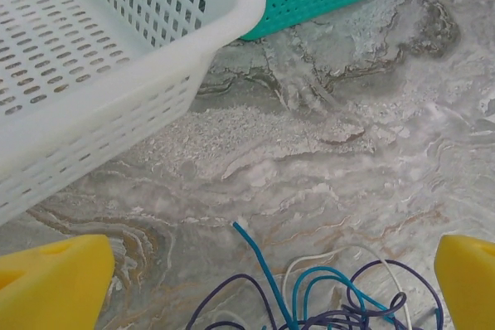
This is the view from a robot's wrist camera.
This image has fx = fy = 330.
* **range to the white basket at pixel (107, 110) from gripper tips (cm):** 7.6
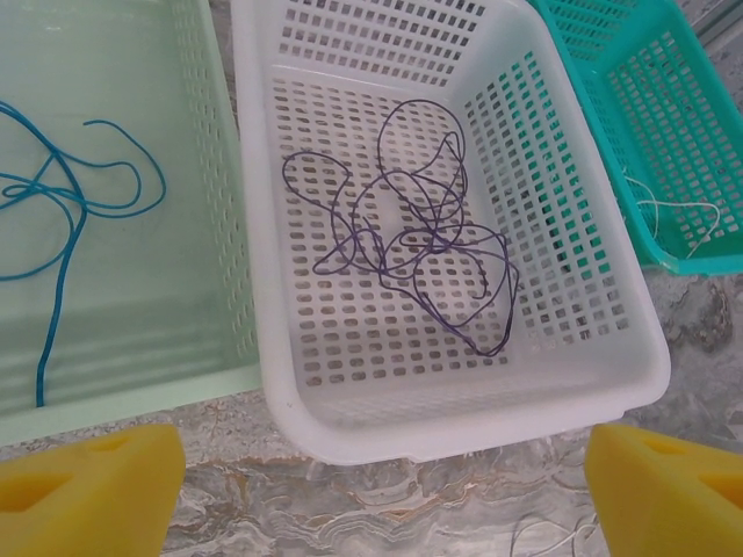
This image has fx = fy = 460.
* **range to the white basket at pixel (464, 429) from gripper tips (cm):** 13.4
